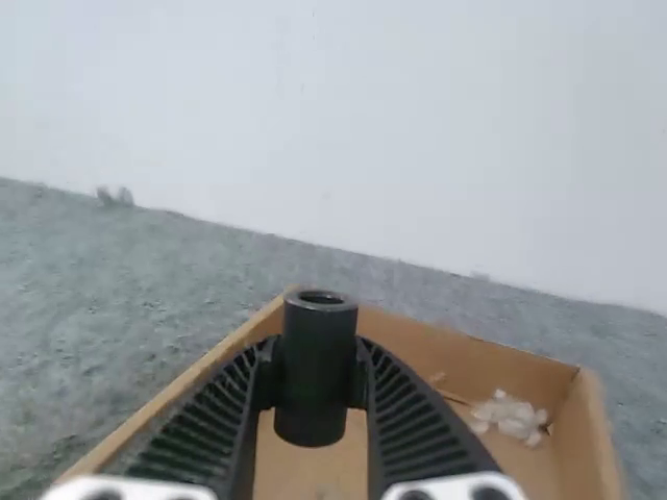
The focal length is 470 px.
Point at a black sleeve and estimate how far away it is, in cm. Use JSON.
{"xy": [316, 376], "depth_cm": 11.0}
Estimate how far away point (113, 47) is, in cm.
43.5
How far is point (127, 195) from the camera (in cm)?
48.7
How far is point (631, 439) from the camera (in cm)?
23.6
